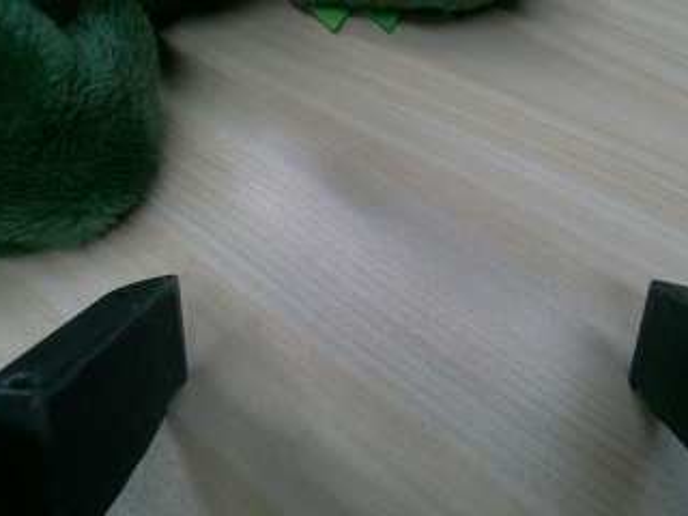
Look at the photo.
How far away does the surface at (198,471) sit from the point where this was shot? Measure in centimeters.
9.2 centimeters
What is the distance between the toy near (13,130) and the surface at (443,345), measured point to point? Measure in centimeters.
9.7 centimeters
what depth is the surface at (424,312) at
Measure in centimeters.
10.4 centimeters
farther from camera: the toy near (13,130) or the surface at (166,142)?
the surface at (166,142)
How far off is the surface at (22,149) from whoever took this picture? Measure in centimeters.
9.5 centimeters
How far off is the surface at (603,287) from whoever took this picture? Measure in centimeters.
10.5 centimeters
